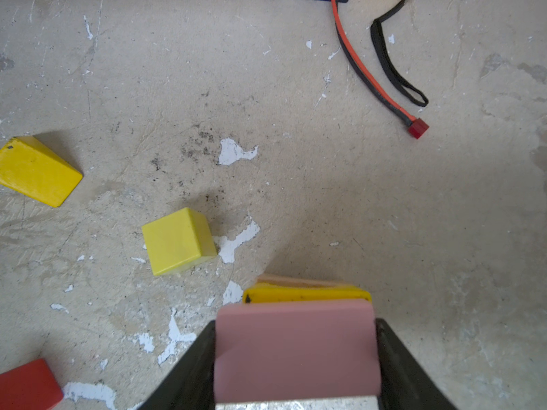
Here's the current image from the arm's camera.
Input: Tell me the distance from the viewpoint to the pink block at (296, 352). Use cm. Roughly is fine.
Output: ~8 centimetres
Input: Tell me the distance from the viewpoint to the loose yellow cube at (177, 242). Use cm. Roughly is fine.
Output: ~14 centimetres
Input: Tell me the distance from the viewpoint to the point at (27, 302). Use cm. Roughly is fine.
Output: ~18 centimetres
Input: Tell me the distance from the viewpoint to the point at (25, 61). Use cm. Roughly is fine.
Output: ~22 centimetres
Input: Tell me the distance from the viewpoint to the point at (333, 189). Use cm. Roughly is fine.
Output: ~17 centimetres
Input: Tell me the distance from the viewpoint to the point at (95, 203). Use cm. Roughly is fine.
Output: ~19 centimetres
